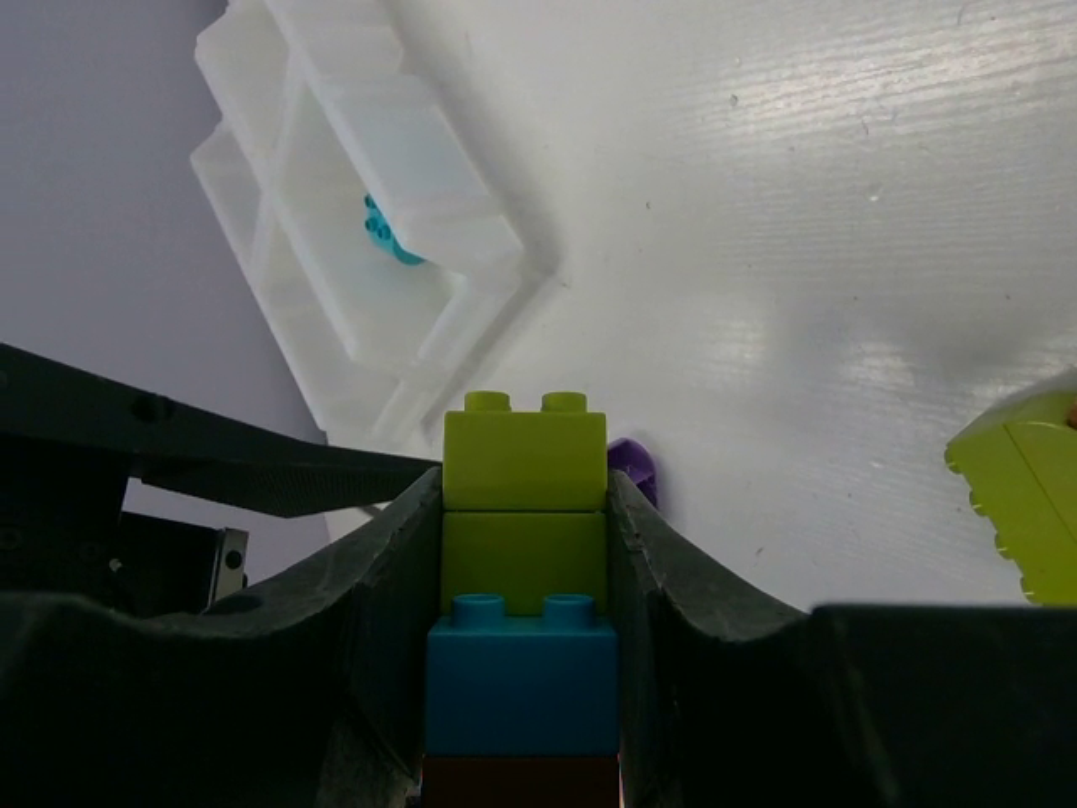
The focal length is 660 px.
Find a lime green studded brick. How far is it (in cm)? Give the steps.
Position in the image: (510, 462)
Edge pixels: (445, 451), (604, 451)
Apparent span = 604 - 445 = 159 px
Real span ≈ 3.1 cm
Distance from the camera = focal length × real span / apparent span = 660 × 3.1 / 159 = 12.9 cm
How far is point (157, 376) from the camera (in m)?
0.67
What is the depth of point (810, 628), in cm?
3.7
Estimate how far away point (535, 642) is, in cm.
10.5
